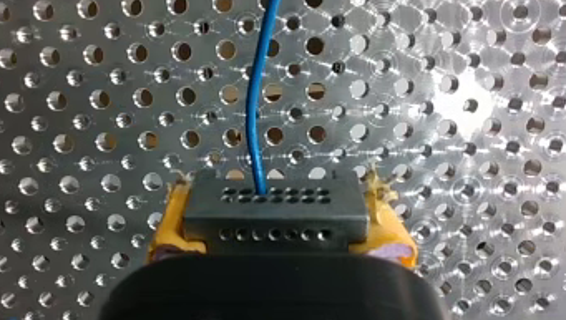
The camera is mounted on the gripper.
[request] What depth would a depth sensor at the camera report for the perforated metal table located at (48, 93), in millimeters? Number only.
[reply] 232
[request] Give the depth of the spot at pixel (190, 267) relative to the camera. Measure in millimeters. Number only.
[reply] 84
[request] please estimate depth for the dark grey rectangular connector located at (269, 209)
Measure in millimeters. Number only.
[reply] 117
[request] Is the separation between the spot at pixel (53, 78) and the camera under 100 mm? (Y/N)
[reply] N
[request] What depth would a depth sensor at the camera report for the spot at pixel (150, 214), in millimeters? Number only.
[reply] 243
